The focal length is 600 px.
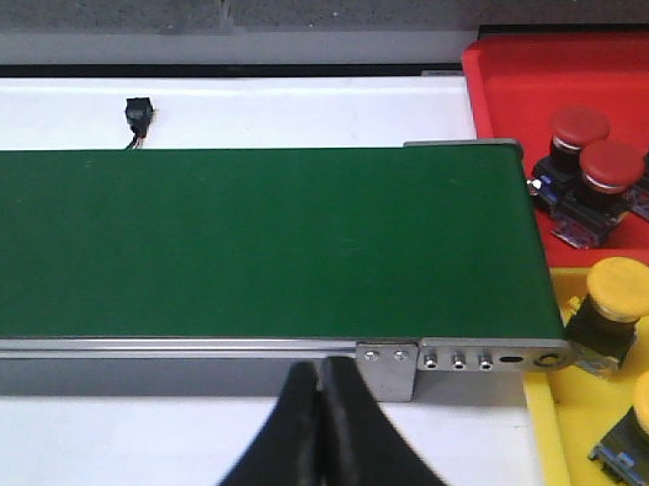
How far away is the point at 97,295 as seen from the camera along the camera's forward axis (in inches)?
13.60

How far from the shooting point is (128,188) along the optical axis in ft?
1.304

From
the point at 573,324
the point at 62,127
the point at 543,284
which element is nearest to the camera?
the point at 543,284

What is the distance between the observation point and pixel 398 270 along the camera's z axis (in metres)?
0.350

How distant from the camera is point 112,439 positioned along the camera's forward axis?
366mm

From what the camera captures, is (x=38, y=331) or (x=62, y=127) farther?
(x=62, y=127)

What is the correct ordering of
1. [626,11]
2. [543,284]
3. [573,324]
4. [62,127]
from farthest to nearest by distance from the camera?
[62,127] → [626,11] → [573,324] → [543,284]

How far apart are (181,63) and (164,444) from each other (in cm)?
36.8

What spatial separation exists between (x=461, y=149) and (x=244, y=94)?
0.241m

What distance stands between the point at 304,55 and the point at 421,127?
0.134 metres

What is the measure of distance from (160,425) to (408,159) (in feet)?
0.757

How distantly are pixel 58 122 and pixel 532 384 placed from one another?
17.86 inches

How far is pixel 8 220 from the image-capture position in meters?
0.385

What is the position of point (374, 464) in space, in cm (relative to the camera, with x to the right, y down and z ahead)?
(0.6, 2.8, 7.7)

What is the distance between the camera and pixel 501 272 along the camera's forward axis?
1.133ft

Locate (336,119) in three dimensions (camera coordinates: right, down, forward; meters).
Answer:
(0.011, -0.109, 0.538)

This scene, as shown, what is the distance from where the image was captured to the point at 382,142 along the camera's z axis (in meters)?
0.518

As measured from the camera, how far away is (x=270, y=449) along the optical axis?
0.266 feet

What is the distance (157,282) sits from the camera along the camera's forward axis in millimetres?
350

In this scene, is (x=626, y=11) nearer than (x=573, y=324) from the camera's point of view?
No

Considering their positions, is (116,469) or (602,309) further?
(116,469)

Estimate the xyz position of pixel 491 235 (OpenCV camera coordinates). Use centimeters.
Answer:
(9.9, -0.4, 36.2)

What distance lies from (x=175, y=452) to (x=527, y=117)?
1.271ft
